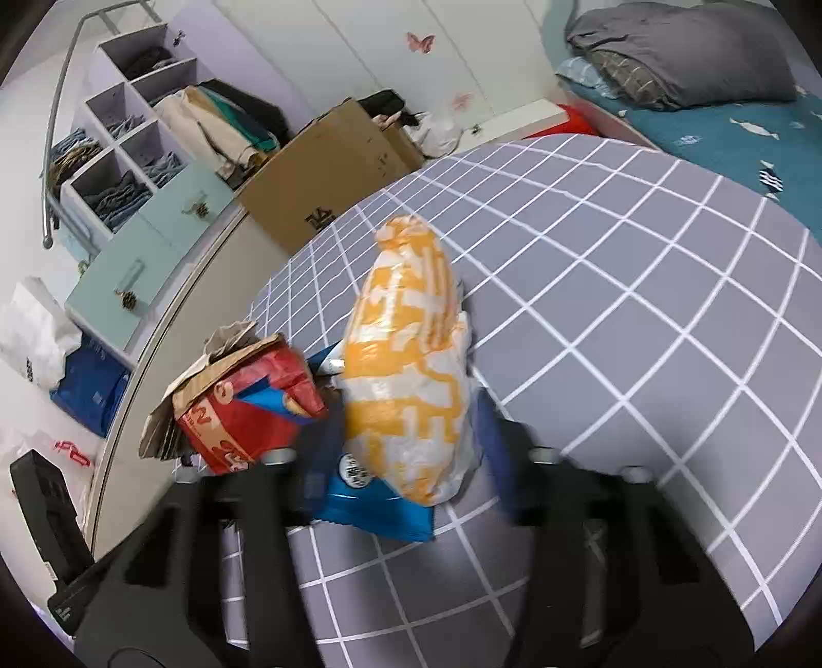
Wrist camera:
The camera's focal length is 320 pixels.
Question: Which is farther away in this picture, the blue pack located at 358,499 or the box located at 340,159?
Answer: The box.

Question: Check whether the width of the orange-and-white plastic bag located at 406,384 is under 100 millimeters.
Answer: Yes.

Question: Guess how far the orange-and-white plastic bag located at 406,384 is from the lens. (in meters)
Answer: 0.108 meters.

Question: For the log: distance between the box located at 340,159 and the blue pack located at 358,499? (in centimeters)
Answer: 90.8 centimeters.

